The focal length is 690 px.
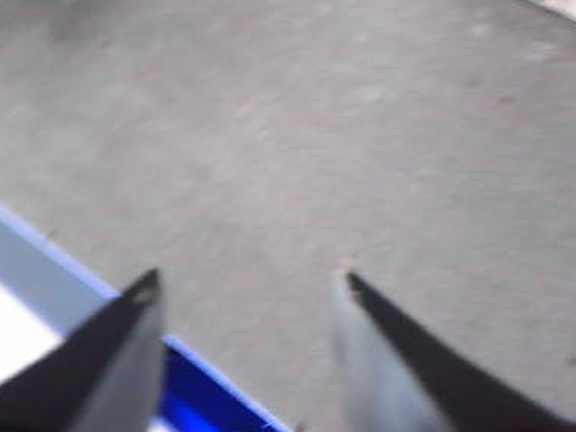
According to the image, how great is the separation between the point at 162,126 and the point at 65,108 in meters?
0.084

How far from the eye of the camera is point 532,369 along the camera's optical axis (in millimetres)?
412

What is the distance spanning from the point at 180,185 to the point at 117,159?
55mm

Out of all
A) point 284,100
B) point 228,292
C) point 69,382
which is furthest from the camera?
point 284,100

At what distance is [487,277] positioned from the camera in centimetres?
43.0

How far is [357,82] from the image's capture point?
19.03 inches

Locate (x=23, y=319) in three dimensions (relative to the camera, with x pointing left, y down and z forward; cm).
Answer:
(18.2, 7.1, 47.8)

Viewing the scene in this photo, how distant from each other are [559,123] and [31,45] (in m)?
0.402

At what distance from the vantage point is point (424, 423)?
88 mm

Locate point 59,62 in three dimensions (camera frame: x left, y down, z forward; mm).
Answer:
(183, -122, 537)

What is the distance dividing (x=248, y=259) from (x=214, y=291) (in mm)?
31

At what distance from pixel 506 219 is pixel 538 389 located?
0.100m

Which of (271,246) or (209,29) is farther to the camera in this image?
(209,29)

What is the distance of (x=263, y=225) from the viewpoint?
0.467 metres

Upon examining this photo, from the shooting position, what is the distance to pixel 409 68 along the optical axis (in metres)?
0.479

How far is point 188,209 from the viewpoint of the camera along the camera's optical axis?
1.576 ft

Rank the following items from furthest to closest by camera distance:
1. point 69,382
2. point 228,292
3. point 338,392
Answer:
point 228,292, point 338,392, point 69,382

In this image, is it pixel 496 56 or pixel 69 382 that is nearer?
pixel 69 382

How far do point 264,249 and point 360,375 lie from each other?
1.145 feet

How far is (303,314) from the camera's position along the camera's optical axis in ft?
1.461

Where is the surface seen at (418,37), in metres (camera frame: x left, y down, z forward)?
(-0.092, -0.126, 0.485)

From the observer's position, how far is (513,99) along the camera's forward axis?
458 mm

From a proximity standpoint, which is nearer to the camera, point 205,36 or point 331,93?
point 331,93
